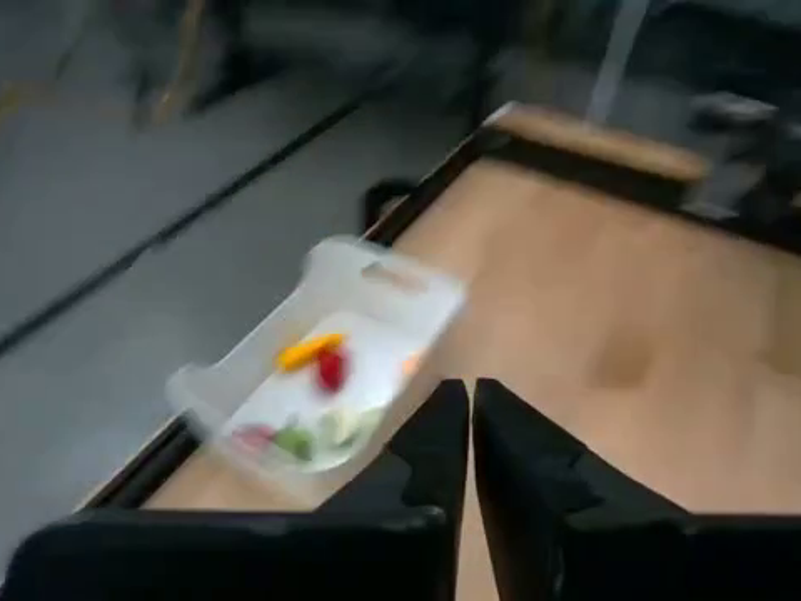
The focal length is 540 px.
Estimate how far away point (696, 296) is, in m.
0.55
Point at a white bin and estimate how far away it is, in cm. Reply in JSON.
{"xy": [369, 294], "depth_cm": 49.2}
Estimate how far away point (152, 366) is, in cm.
142.3
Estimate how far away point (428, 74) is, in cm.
282.0
